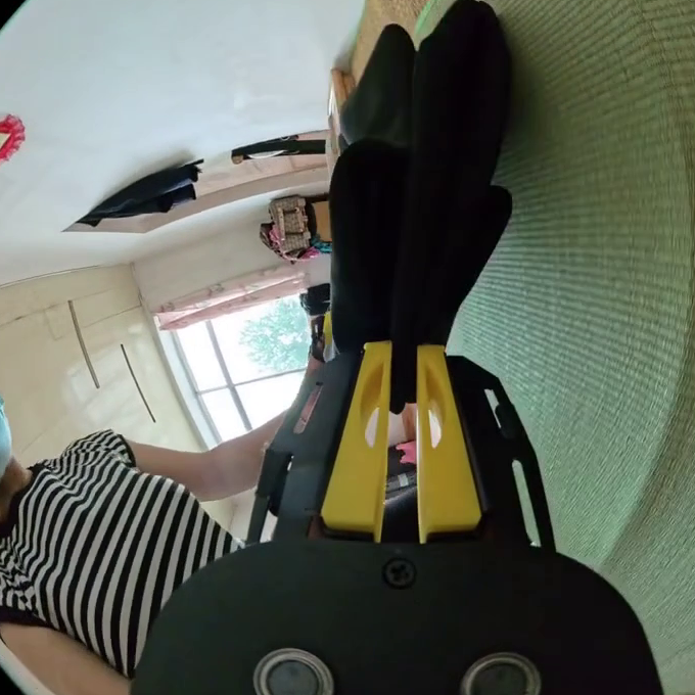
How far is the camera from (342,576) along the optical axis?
44 millimetres

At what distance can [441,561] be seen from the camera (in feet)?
0.144

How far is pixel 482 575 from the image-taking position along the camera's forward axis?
40 millimetres

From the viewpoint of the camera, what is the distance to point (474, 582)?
3.9cm

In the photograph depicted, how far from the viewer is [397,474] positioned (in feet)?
13.837

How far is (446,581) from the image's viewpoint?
1.60 inches

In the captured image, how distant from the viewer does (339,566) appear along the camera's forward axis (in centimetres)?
4.6

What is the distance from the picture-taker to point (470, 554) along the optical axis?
0.044 m
